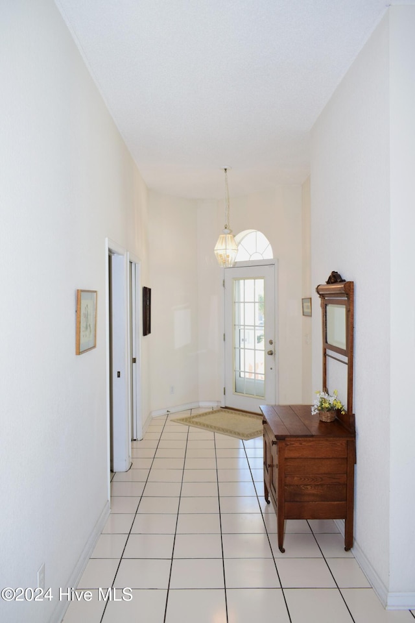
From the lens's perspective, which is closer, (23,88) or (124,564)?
(23,88)

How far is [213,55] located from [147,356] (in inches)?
145

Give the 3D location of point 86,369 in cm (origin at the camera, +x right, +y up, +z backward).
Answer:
(-73, -35, -274)

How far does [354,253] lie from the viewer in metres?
2.73

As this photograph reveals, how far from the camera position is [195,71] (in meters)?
2.83

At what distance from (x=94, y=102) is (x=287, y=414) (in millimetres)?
2461

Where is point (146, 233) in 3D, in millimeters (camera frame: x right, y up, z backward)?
(-753, 963, -5664)

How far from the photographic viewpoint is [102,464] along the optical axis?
124 inches

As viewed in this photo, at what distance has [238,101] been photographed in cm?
329

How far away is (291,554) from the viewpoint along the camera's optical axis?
2.74 m

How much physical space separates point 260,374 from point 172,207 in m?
2.56

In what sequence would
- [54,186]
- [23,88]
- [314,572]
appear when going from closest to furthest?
[23,88], [54,186], [314,572]

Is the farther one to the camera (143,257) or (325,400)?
(143,257)

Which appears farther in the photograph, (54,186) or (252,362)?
(252,362)

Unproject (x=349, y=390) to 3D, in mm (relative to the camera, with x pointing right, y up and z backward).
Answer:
(864, -480, -2779)

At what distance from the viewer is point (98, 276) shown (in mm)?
3035

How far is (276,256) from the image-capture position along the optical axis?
5867 mm

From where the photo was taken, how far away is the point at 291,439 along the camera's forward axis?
2738mm

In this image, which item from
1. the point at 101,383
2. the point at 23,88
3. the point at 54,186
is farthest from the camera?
the point at 101,383

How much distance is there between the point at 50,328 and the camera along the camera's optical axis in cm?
206

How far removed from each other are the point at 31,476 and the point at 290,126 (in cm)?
324

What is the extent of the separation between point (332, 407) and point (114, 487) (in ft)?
6.37

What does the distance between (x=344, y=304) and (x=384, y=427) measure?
0.83 metres
